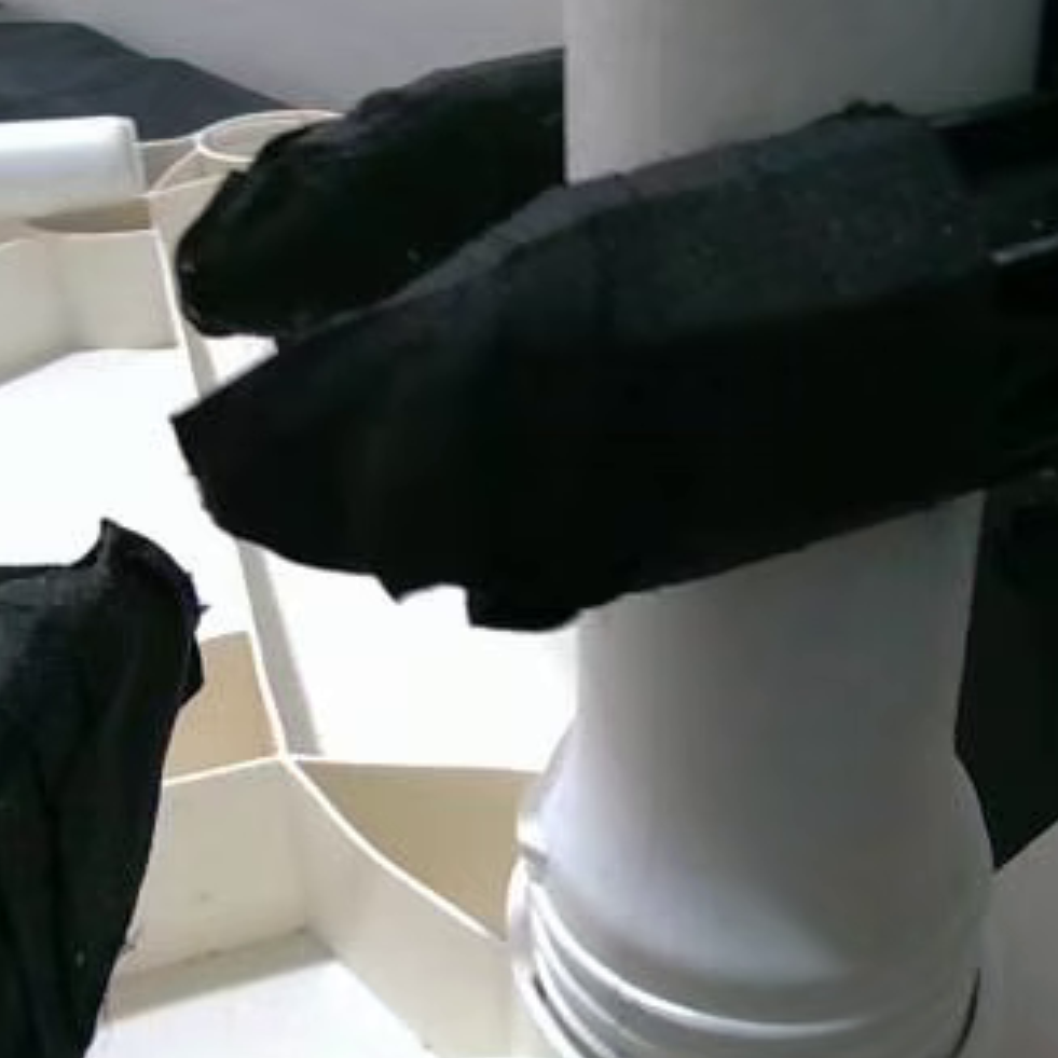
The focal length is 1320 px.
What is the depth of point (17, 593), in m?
0.09
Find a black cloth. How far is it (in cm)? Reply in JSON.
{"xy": [710, 360], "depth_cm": 6.2}
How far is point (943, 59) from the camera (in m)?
0.07
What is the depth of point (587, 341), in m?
0.06
